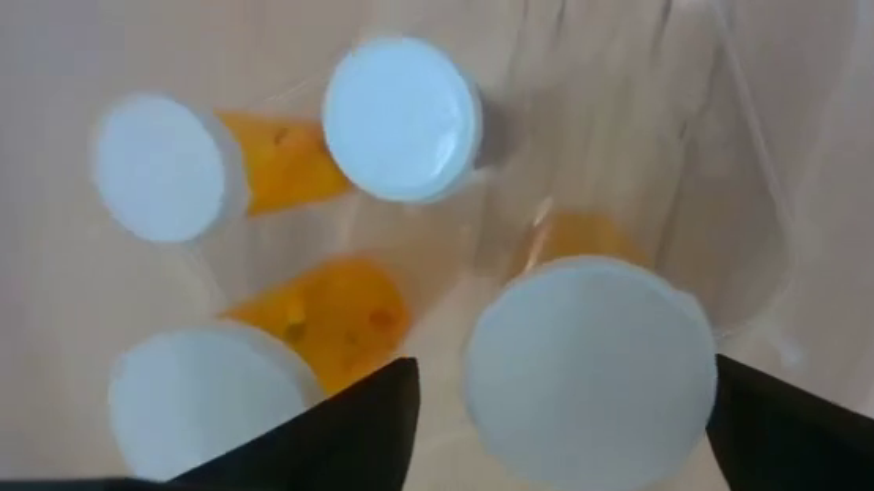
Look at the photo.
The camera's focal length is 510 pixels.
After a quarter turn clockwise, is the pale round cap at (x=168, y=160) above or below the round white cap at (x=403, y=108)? above
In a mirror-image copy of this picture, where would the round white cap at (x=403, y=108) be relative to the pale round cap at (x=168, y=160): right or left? left
